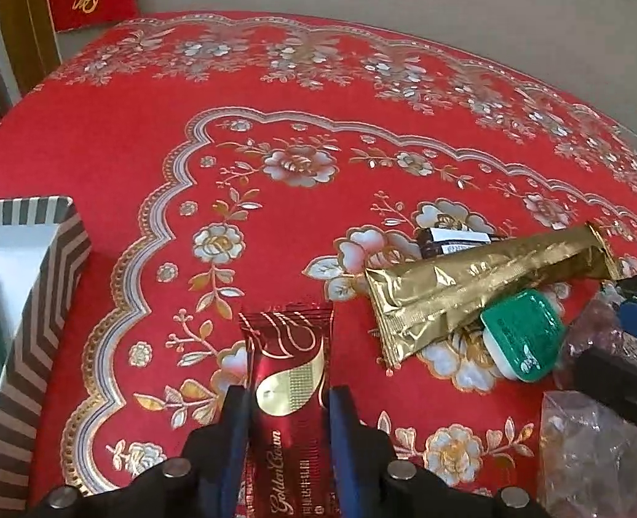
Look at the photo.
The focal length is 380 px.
camera-nearest of point x=109, y=517 and point x=8, y=86: point x=109, y=517
point x=483, y=15 z distance from camera (mm): 441
depth at point x=458, y=426 (mm): 151
spatial distance point x=422, y=184 to point x=307, y=323 (mm): 161
